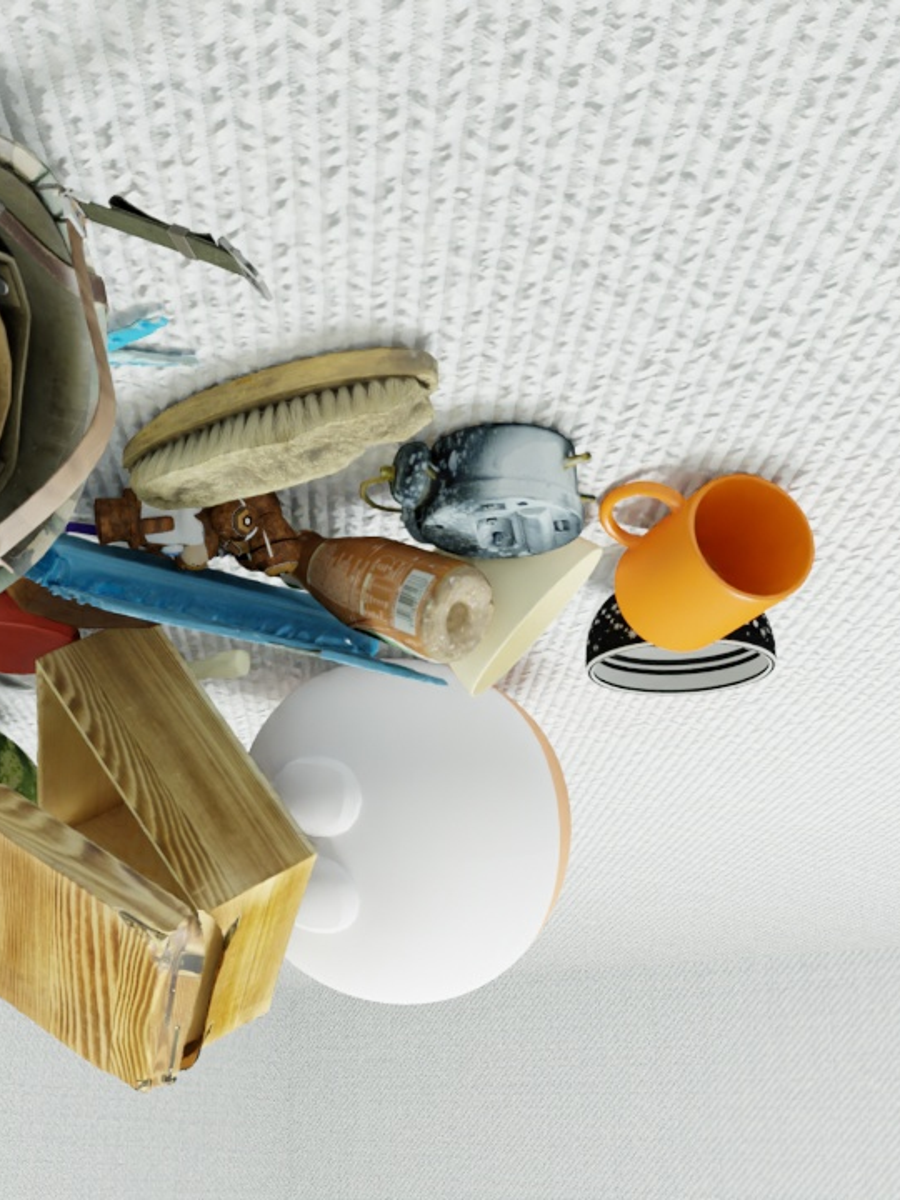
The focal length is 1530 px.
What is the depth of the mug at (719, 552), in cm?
89.7
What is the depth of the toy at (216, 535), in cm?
88.9
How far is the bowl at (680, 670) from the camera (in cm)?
100.8
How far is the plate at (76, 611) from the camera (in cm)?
103.4
